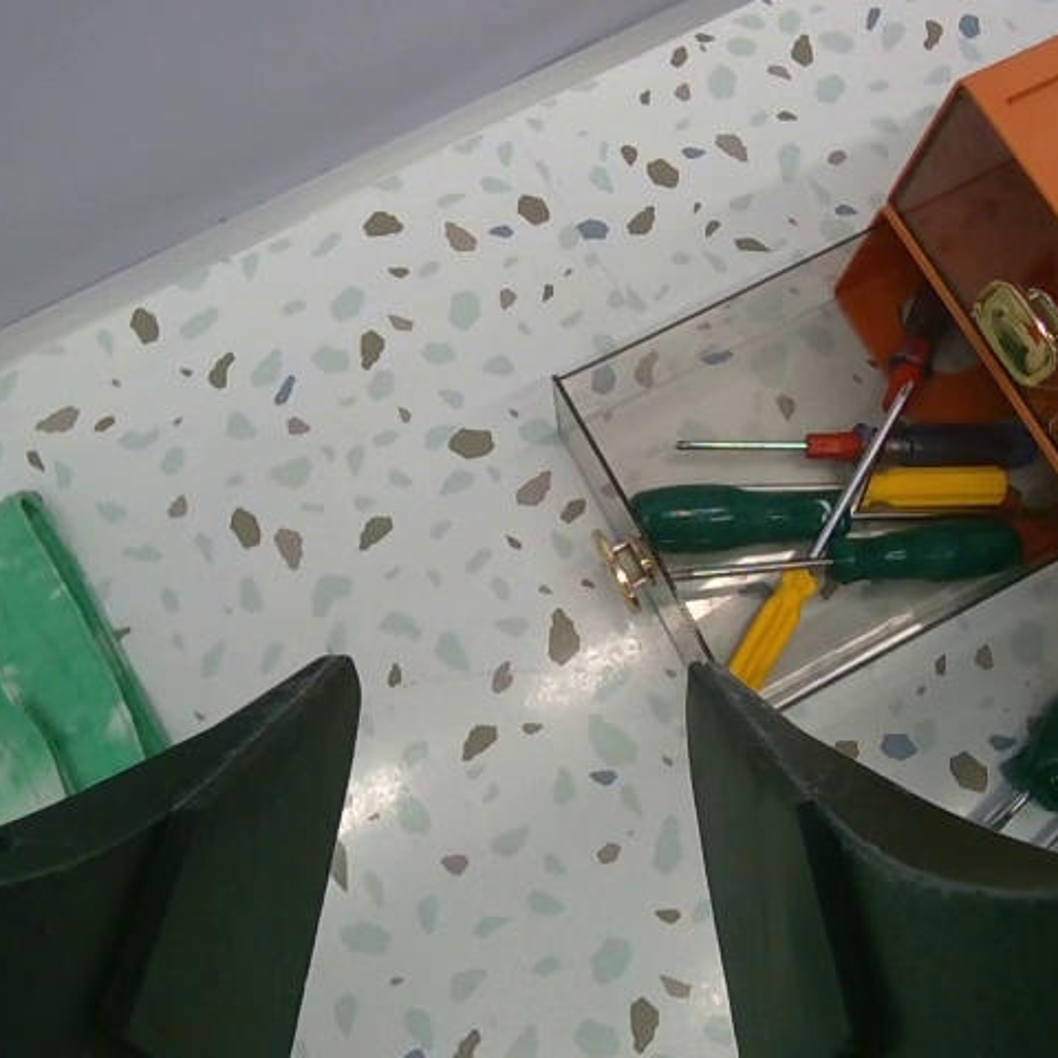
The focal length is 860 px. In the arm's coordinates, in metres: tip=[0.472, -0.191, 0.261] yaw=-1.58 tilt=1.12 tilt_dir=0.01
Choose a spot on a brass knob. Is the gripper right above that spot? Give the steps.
Brass knob: at (1021, 320)
Spot straight below the gripper: (555, 740)
Gap right in the picture ≈ 0.166 m
Gap up in the picture ≈ 0.138 m
Picture right, in the arm's axes = (cos(yaw), sin(yaw)) = (cos(-1.58), sin(-1.58)) = (-0.009, -1.000)
Picture up, in the arm's axes = (-sin(yaw), cos(yaw)) = (1.000, -0.009)
Move = gap right · picture right + gap up · picture up = 0.166 · (-0.009, -1.000) + 0.138 · (1.000, -0.009) = (0.137, -0.167) m
Goal = tip + move = (0.472, -0.191) + (0.137, -0.167) = (0.609, -0.358) m
Distance to move = √(0.137² + (-0.167)²) = 0.216 m
Lined up (within 0.02 m)? 0.216 ≥ 0.02, so no
